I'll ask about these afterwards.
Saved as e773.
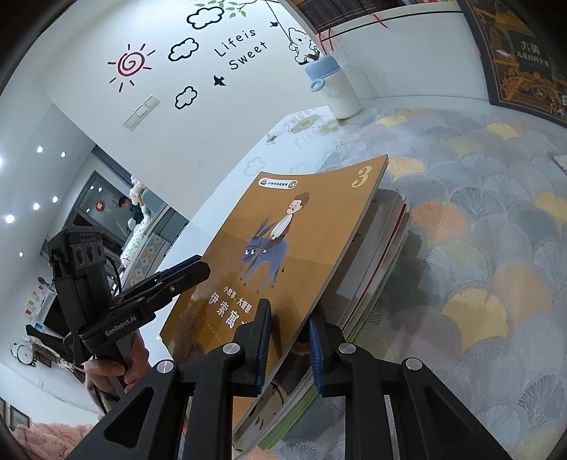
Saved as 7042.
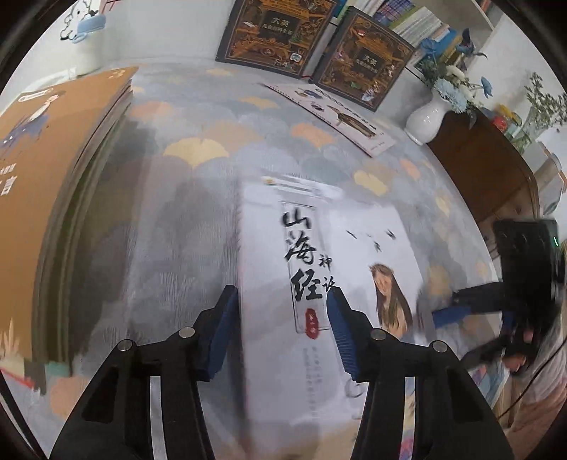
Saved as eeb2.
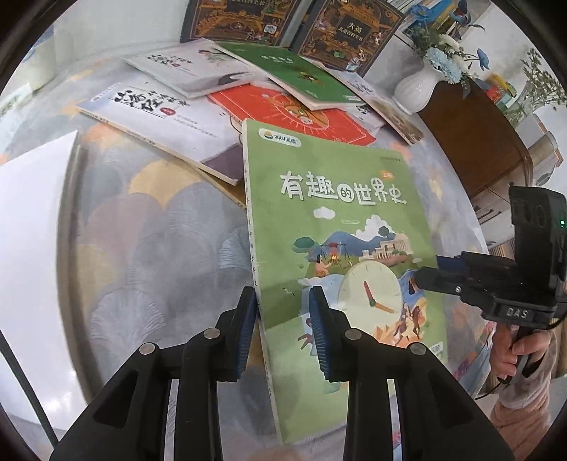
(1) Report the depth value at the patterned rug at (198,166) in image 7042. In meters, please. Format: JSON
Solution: {"estimate_m": 0.161}
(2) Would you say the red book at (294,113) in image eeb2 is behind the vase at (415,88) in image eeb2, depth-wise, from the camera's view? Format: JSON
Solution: {"estimate": false}
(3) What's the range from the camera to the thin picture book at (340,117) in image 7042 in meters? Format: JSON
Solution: {"estimate_m": 0.324}
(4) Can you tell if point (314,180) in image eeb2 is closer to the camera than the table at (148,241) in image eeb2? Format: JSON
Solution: {"estimate": false}
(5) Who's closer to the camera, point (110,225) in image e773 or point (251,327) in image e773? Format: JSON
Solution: {"estimate": "point (251,327) in image e773"}
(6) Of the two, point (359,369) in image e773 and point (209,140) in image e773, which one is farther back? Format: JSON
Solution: {"estimate": "point (209,140) in image e773"}
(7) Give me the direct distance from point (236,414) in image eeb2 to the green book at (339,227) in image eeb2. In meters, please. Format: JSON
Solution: {"estimate_m": 0.146}
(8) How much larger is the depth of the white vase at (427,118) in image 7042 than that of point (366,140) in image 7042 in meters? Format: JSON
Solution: {"estimate_m": 0.122}
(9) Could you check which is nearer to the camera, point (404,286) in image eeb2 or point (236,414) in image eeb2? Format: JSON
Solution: {"estimate": "point (236,414) in image eeb2"}
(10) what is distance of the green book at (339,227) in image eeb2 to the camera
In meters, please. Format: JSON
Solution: {"estimate_m": 0.149}
